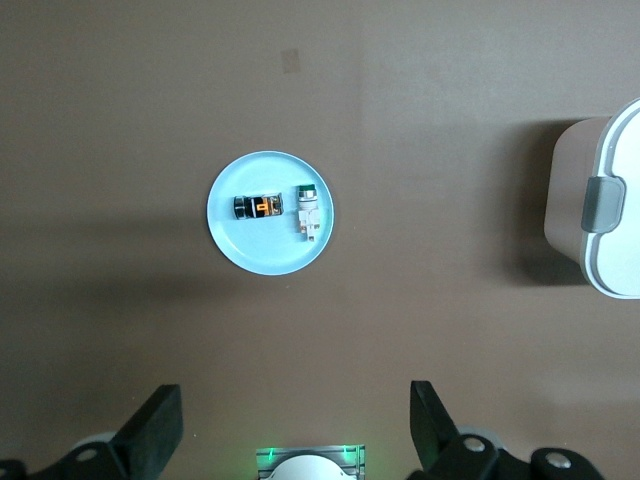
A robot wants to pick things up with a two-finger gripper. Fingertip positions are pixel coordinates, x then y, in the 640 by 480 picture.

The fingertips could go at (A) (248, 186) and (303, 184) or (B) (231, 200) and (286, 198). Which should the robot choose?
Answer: B

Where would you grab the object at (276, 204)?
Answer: [[257, 187], [262, 221]]

